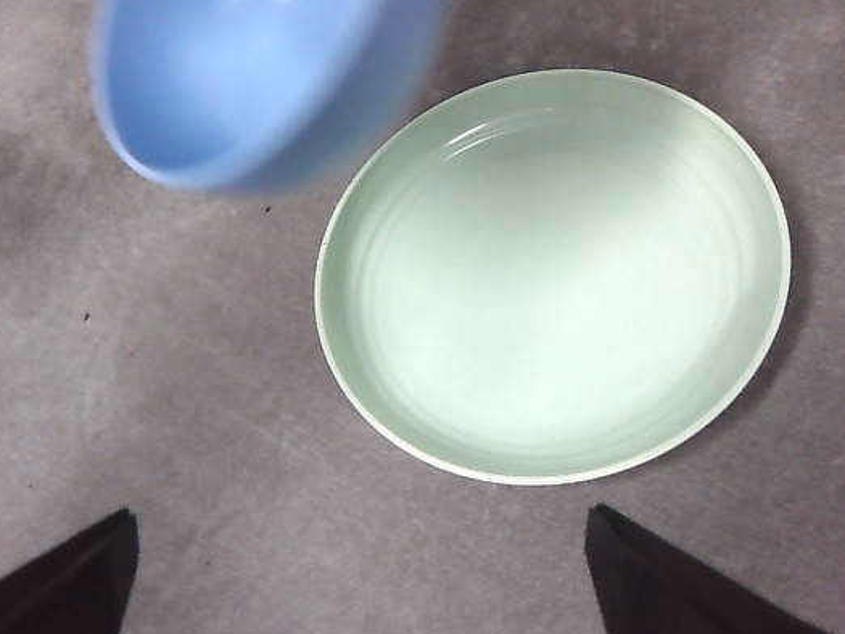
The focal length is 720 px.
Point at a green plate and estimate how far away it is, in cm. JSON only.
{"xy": [554, 263], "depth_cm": 33.6}
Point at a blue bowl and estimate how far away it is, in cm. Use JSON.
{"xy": [240, 81], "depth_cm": 31.3}
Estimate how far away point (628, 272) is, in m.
0.322
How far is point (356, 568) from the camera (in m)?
0.316
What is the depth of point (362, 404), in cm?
31.9
